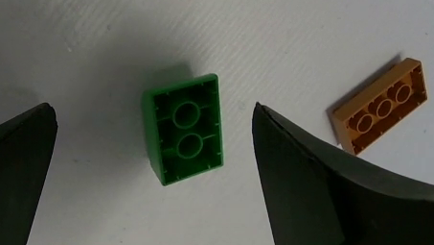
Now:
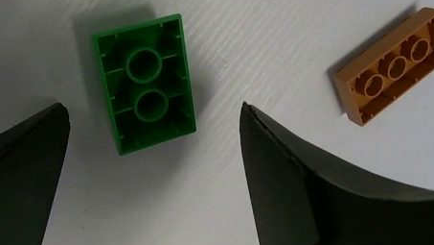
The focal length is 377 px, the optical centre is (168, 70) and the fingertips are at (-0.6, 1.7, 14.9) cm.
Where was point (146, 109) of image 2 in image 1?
[185, 148]
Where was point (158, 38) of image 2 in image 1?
[197, 93]
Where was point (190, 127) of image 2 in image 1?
[218, 162]
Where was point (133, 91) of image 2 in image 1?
[176, 135]
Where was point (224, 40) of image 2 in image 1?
[244, 87]
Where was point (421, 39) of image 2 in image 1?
[404, 85]
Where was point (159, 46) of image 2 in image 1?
[198, 99]
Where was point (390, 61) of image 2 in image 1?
[378, 103]
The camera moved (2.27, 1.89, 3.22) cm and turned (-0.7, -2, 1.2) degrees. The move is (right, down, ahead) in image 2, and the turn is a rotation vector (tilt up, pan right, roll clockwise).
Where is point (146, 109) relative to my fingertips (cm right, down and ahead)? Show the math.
Same point in image 1: (185, 148)
Lens distortion: small
Corrected for the turn = (185, 148) rotated by (0.7, 2, -1.2) degrees = (200, 143)
Parallax in x = 200 − 146 = 54 px
Pixels from centre = 200 − 168 = 32 px
Depth = (focal length × move right − pixels from centre × move ahead) / parallax = (377 × 2.27 − 32 × 3.22) / 54 = (855.79 − 103.04) / 54 = 752.75 / 54 = 13.9 cm
Right of the camera = (x − centre x) × depth / focal length = (146 − 168) × 13.9 / 377 = -0.8 cm
Down from the camera = (y − centre y) × depth / focal length = (109 − 70) × 13.9 / 377 = 1.4 cm
From the fingertips = (right, down, depth) − fingertips = (-0.8, 1.4, 13.9) − (-0.6, 1.7, 14.9) = (-0.2, -0.3, -1.0) cm
Between the fingers? yes
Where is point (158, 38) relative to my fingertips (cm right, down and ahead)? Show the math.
Same point in image 1: (197, 93)
Lens distortion: small
Corrected for the turn = (197, 93) rotated by (0.7, 2, -1.2) degrees = (211, 88)
Parallax in x = 211 − 158 = 53 px
Pixels from centre = 211 − 168 = 43 px
Depth = (focal length × move right − pixels from centre × move ahead) / parallax = (377 × 2.27 − 43 × 3.22) / 53 = (855.79 − 138.46) / 53 = 717.33 / 53 = 13.5 cm
Right of the camera = (x − centre x) × depth / focal length = (158 − 168) × 13.5 / 377 = -0.4 cm
Down from the camera = (y − centre y) × depth / focal length = (38 − 70) × 13.5 / 377 = -1.1 cm
From the fingertips = (right, down, depth) − fingertips = (-0.4, -1.1, 13.5) − (-0.6, 1.7, 14.9) = (0.2, -2.8, -1.4) cm
Between the fingers? no
